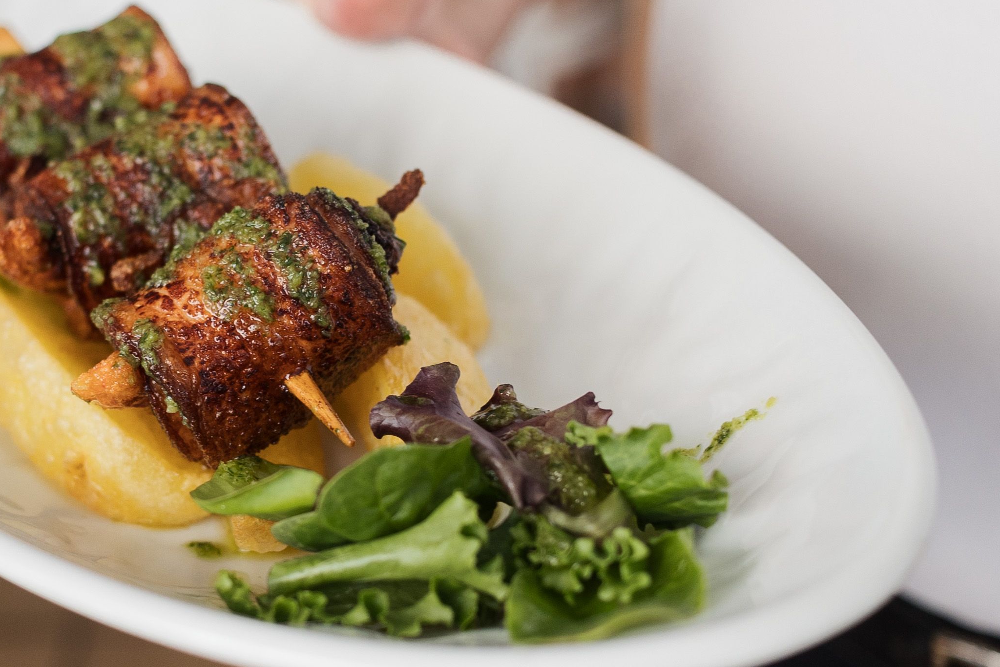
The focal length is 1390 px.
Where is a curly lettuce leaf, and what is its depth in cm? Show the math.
Pixel: (361, 605)
Endpoints: (221, 596), (475, 607)
Size in the image = √((475 − 221)² + (607 − 596)²) = 254 px
Real size ≈ 5.0 cm
Distance = focal length × real size ÷ size in the image = 1390 × 5.0 ÷ 254 = 27.4 cm
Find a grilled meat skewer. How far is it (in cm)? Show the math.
Pixel: (255, 321)
Endpoints: (104, 404), (418, 184)
Size in the image = √((418 − 104)² + (404 − 184)²) = 383 px
Real size ≈ 8.6 cm
Distance = focal length × real size ÷ size in the image = 1390 × 8.6 ÷ 383 = 31.2 cm
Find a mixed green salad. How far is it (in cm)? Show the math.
Pixel: (481, 522)
Endpoints: (207, 509), (721, 509)
Size in the image = 721 − 207 = 514 px
Real size ≈ 10.1 cm
Distance = focal length × real size ÷ size in the image = 1390 × 10.1 ÷ 514 = 27.3 cm
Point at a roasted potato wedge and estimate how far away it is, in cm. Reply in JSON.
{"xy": [85, 432], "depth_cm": 34.0}
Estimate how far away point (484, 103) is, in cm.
42.1
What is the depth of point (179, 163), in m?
0.361
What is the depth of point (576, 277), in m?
0.383
